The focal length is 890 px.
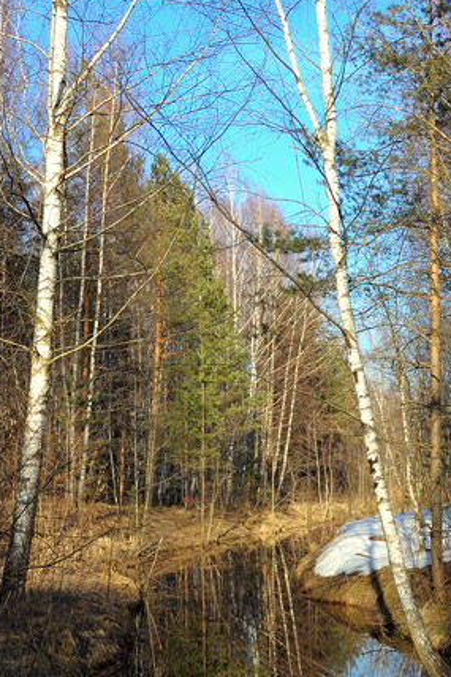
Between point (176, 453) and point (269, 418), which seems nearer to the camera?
point (176, 453)

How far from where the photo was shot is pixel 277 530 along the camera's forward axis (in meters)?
27.6

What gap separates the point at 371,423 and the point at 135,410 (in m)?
14.5

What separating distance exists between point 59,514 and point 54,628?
261 cm

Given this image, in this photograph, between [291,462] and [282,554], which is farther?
[291,462]

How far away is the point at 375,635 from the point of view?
12825mm

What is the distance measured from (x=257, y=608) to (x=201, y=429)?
9906 mm

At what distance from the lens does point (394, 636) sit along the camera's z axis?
1252cm

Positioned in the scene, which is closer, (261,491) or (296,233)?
(296,233)

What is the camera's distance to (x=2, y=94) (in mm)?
9005

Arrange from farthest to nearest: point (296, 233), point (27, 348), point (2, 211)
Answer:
point (2, 211) → point (296, 233) → point (27, 348)

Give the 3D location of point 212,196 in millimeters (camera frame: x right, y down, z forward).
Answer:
(-122, -1319, 8450)

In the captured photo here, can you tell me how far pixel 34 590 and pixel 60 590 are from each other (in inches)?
41.0

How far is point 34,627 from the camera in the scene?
28.7 feet

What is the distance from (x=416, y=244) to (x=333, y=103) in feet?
13.1

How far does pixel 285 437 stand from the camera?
3563 centimetres

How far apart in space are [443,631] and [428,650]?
2203 mm

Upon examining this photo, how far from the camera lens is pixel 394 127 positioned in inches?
417

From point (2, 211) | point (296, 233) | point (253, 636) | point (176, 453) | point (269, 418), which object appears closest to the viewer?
point (296, 233)

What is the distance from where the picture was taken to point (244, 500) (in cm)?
2997

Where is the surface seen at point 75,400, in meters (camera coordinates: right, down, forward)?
(-2.80, 1.17, 16.42)

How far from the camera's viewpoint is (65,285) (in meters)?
23.6

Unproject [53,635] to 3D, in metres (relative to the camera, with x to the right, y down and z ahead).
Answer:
(-1.78, 3.05, 8.87)
